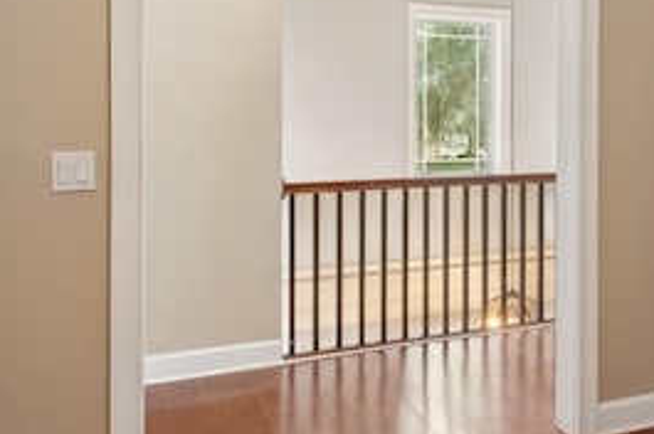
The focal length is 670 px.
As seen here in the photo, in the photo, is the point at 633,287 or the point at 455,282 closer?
the point at 633,287

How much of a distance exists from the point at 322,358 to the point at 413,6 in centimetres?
410

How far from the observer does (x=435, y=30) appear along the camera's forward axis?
6.68 metres

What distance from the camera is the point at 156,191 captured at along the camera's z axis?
333cm

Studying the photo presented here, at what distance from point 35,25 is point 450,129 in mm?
5383

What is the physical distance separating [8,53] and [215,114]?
1462 mm

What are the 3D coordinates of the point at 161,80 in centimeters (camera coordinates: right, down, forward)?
(-77, -68, 325)

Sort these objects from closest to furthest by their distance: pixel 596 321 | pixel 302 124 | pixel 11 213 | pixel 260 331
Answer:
1. pixel 11 213
2. pixel 596 321
3. pixel 260 331
4. pixel 302 124

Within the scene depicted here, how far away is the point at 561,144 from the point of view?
101 inches

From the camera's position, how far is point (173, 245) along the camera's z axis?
3378 millimetres

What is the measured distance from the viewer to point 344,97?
21.1 ft

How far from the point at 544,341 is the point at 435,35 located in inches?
154

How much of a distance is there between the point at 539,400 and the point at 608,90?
4.64 feet

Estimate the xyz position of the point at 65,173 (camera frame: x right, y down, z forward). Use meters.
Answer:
(-0.73, -0.14, 2.02)

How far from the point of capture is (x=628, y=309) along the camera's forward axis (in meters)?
2.63

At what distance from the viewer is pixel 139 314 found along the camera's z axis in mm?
2125

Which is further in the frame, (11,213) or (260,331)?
(260,331)

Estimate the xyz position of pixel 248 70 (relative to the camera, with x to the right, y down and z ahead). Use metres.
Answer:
(-0.38, -0.76, 3.36)

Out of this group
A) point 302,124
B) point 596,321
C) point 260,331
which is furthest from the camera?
point 302,124

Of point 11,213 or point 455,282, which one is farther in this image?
point 455,282

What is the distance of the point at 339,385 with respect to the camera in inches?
130

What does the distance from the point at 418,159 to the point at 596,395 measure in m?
4.35

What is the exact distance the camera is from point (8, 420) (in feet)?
6.86
